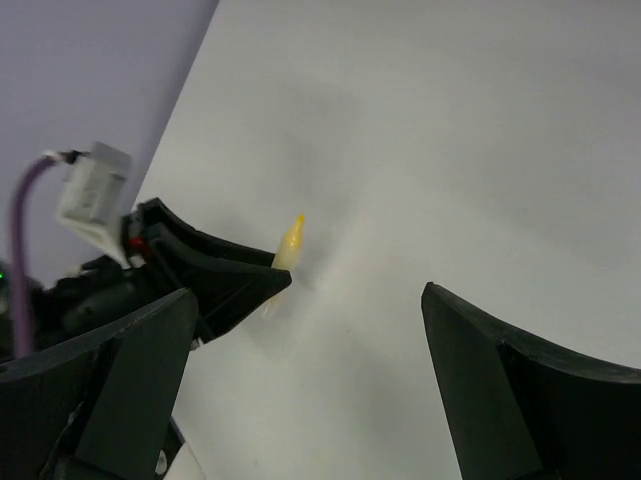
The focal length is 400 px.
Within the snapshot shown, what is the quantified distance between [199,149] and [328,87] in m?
0.24

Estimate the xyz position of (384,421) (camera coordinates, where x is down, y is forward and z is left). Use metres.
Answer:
(0.150, 0.330, -0.052)

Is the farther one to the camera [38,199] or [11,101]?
[38,199]

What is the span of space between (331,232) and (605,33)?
10.48 inches

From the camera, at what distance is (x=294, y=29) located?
49.2 centimetres

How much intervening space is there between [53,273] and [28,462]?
0.74 m

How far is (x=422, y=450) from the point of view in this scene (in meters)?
0.31

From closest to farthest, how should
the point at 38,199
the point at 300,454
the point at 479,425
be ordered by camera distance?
the point at 479,425 → the point at 300,454 → the point at 38,199

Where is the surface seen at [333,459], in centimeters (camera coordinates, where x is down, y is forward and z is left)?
(19.6, 35.5, -1.0)

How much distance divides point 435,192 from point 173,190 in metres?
0.43

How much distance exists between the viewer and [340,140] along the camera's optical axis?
414 millimetres

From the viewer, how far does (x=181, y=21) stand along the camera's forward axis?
60.2 centimetres

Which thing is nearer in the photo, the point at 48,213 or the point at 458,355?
the point at 458,355

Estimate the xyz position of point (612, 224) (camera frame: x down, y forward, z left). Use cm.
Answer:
(-1.2, 25.4, -18.8)

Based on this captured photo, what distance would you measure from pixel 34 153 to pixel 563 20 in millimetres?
666

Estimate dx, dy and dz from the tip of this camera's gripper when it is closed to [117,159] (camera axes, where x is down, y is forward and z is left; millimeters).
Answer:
(-71, 93, 121)

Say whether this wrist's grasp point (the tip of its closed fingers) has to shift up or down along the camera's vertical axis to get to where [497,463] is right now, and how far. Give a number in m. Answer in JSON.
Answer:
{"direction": "down", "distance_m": 0.030}

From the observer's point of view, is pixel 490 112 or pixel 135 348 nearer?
pixel 135 348

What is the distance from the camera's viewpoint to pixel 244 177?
0.51 metres

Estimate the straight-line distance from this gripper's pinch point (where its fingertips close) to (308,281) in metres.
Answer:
0.26

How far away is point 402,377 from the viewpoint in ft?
1.07

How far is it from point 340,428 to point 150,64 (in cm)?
58.4

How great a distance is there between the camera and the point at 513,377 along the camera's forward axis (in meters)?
0.08

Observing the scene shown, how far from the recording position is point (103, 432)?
8.6cm

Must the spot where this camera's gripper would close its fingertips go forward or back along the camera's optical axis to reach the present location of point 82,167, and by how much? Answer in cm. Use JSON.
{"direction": "forward", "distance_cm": 8.6}

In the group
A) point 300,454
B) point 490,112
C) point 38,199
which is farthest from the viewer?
point 38,199

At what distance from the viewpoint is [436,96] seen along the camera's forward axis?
35.2 centimetres
